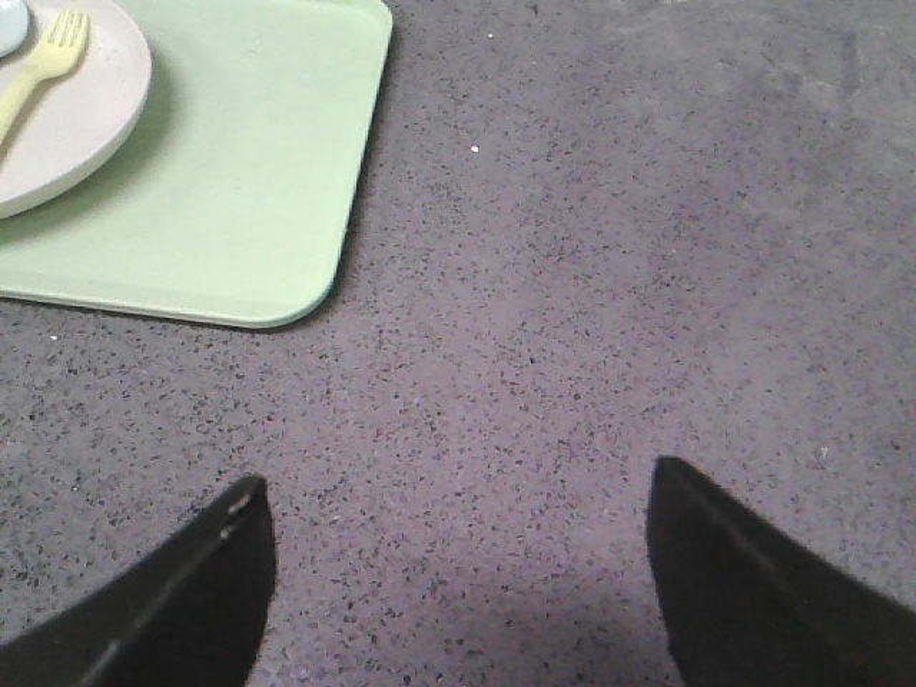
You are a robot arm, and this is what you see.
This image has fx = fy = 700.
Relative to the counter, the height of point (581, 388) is 0.0 inches.
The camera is 10.8 inches above the counter.
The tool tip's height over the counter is 6.3 inches.
